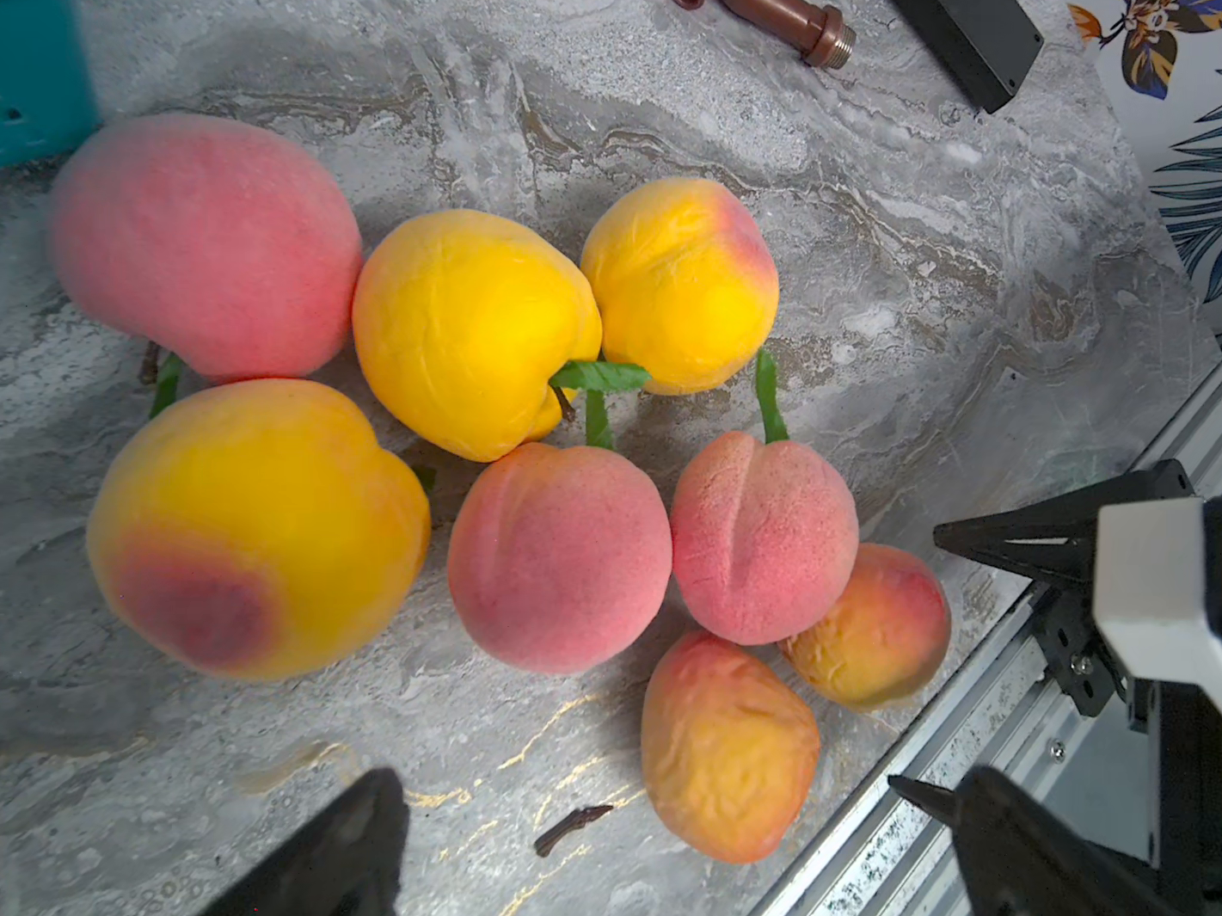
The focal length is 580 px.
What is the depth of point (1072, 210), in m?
0.425
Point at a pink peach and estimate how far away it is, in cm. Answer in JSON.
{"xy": [764, 519], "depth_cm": 20.1}
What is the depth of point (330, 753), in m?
0.203
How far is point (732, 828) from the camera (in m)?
0.199
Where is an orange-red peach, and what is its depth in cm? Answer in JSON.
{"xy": [729, 734], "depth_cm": 20.3}
